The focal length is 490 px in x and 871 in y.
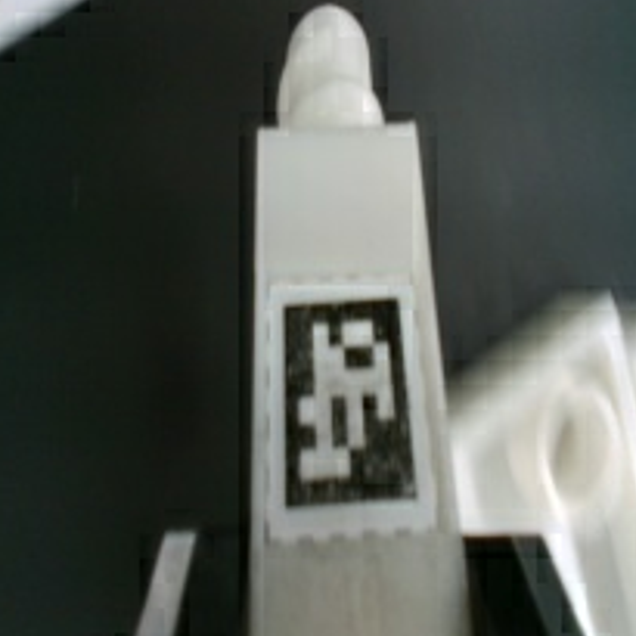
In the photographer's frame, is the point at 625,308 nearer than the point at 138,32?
No

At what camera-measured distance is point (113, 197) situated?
0.631ft

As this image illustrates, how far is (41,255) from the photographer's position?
189 millimetres

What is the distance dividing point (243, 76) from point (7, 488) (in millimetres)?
128

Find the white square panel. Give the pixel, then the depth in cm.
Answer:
(572, 429), 19.7 cm

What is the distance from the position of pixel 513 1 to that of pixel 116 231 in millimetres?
175

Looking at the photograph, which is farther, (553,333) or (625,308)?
(625,308)

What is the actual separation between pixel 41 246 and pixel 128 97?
46 mm

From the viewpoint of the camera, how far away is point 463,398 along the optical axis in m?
0.206

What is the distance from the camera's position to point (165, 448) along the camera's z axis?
0.195 metres

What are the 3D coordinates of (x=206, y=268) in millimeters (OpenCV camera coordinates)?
(-45, -11, 197)

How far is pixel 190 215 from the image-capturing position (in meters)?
0.196

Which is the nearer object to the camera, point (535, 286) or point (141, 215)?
point (141, 215)

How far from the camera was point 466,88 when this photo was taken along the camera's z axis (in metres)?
0.210

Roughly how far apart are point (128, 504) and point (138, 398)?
23mm

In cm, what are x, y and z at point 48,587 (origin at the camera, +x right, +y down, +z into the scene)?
(-10.4, 5.9, 19.1)

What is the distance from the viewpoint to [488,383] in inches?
8.13

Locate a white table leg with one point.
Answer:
[345, 336]

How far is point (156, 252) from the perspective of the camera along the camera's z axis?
0.638 ft
